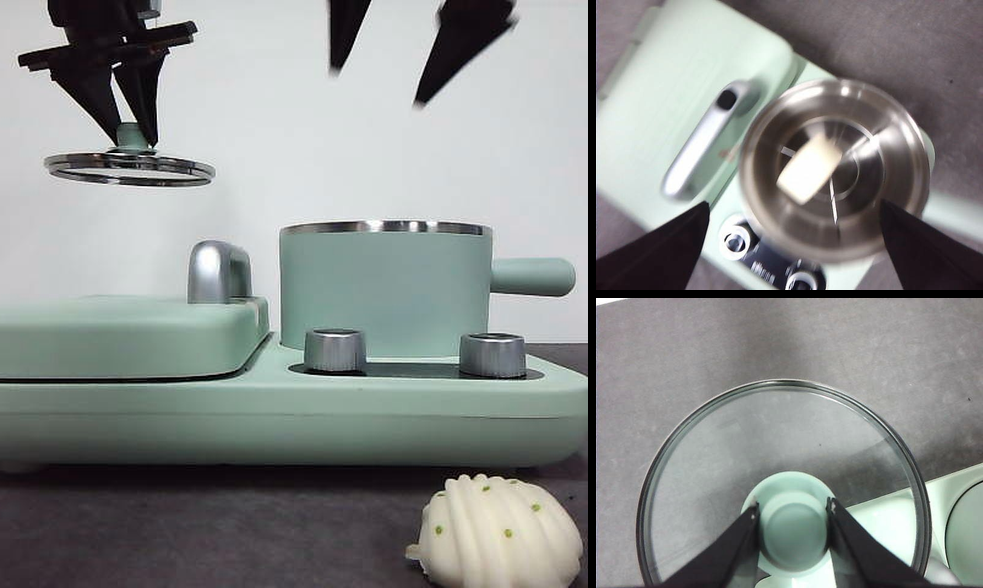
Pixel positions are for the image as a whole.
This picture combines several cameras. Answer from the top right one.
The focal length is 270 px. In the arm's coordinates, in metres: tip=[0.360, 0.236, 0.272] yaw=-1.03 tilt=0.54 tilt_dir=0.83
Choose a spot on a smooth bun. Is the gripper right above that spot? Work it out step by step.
Smooth bun: at (809, 167)
Spot straight below the gripper: (818, 195)
Offset right in the picture ≈ -0.006 m
Offset up in the picture ≈ 0.025 m
Picture right, in the arm's axes = (cos(yaw), sin(yaw)) = (cos(-1.03), sin(-1.03)) = (0.515, -0.857)
Picture up, in the arm's axes = (-sin(yaw), cos(yaw)) = (0.857, 0.515)
Move = offset right * picture right + offset up * picture up = -0.006 * (0.515, -0.857) + 0.025 * (0.857, 0.515) = (0.018, 0.018) m
New position = tip + move = (0.360, 0.236) + (0.018, 0.018) = (0.378, 0.254) m
Length of the move = sqrt(0.018^2 + 0.018^2) = 0.025 m
Lined up (within 0.02 m)? 0.025 >= 0.02, so no
